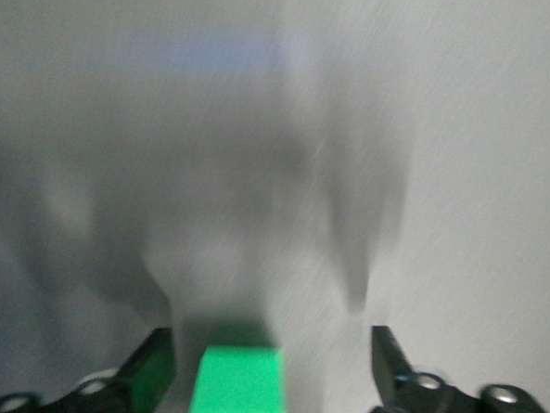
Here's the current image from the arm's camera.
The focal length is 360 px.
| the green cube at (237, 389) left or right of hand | left |
